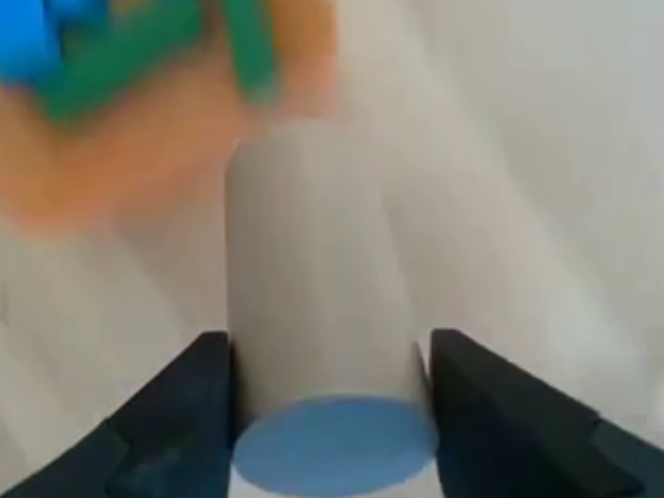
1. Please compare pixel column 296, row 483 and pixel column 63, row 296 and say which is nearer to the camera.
pixel column 296, row 483
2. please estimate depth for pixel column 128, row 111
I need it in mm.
~278 millimetres
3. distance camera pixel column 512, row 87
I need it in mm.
~266 millimetres
